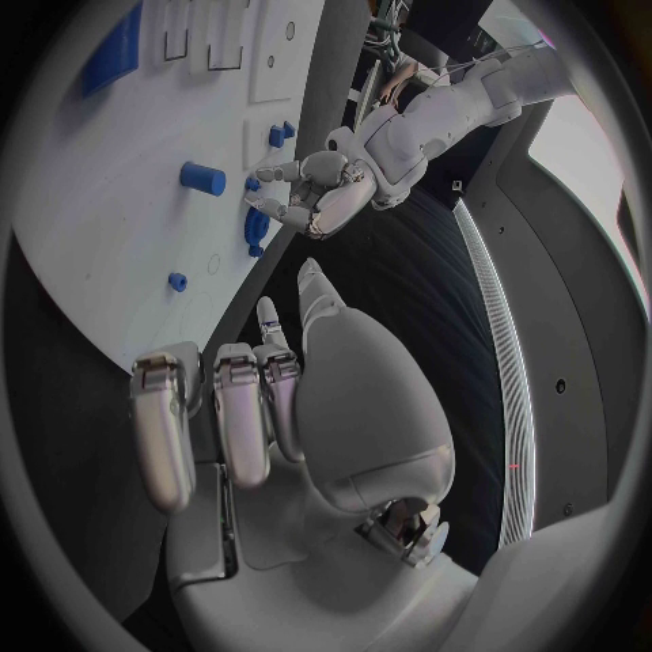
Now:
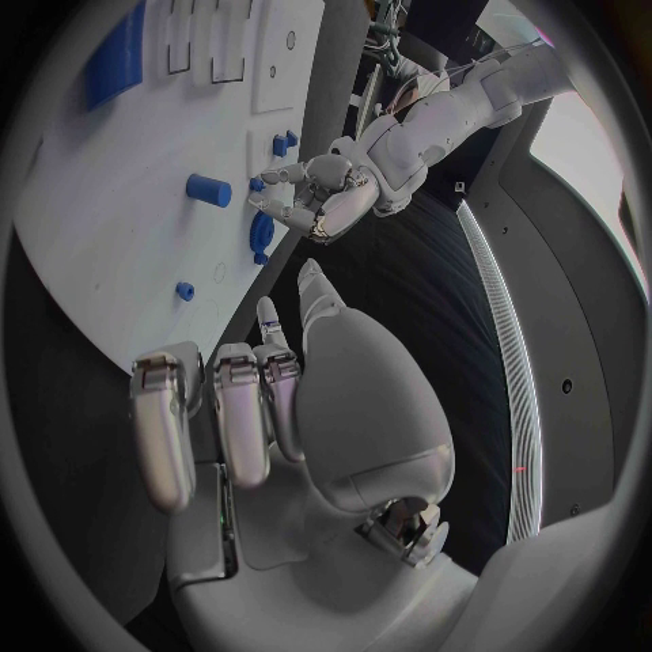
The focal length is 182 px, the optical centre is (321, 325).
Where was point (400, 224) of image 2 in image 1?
[397, 220]
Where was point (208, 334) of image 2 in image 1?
[202, 328]
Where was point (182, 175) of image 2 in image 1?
[176, 163]
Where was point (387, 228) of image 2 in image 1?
[384, 224]
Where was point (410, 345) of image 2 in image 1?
[406, 341]
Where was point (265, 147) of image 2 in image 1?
[262, 137]
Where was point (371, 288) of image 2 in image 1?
[367, 284]
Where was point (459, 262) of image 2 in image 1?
[455, 260]
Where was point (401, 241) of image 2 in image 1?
[397, 237]
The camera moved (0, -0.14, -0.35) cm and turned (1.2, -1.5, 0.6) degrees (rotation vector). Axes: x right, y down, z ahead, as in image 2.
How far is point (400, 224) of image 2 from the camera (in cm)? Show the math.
In image 1: (397, 220)
Lens distortion: too large to triangulate
Depth ≈ 145.3 cm
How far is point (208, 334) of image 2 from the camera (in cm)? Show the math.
In image 1: (202, 328)
Lens distortion: too large to triangulate
Depth ≈ 22.6 cm
